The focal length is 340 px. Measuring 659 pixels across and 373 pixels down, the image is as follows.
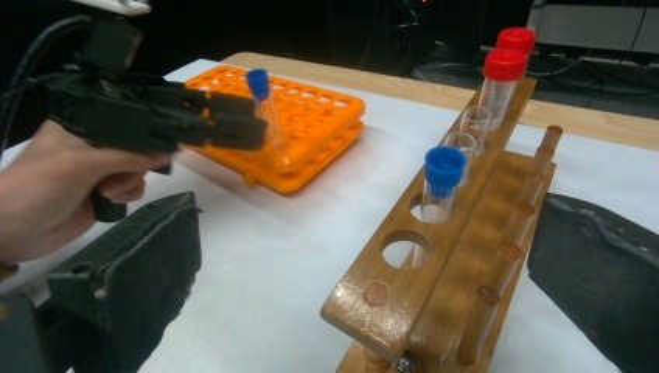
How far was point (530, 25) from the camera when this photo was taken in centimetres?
140.5

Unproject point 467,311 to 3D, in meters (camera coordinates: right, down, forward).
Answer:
(0.082, 0.075, 0.199)

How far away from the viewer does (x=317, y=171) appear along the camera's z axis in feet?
1.044

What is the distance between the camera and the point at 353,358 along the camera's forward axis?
7.36 inches

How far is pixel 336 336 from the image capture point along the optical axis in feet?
0.698

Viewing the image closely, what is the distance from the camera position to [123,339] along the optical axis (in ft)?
0.198

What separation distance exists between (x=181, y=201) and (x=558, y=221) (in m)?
0.088

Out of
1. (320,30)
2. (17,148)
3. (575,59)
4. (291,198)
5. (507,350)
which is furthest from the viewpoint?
(575,59)

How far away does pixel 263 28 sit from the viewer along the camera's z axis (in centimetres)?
155.9

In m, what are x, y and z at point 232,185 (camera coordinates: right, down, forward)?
(-0.097, 0.000, 0.340)

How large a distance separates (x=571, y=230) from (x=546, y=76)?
1.962 m

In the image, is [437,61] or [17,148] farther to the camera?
[437,61]

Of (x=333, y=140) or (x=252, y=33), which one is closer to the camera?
(x=333, y=140)

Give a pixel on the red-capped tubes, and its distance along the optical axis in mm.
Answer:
[510, 59], 183 mm

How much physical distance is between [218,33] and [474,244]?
1.522 m

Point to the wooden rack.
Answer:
(457,257)

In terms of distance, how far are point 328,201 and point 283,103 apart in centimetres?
12.2

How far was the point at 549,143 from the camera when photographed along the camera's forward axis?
228 millimetres

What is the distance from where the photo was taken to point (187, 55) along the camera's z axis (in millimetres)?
1330
